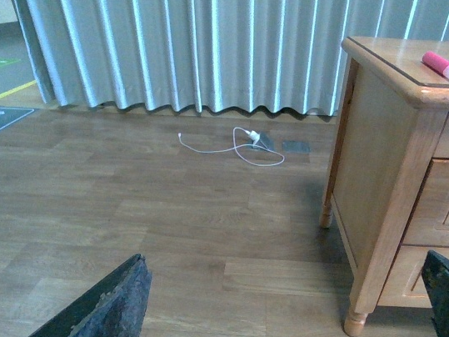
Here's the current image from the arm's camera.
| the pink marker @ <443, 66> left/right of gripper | Right |
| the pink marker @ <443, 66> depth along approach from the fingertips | 369 mm |
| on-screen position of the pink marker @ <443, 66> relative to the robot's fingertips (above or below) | Above |
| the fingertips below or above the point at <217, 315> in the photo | Above |
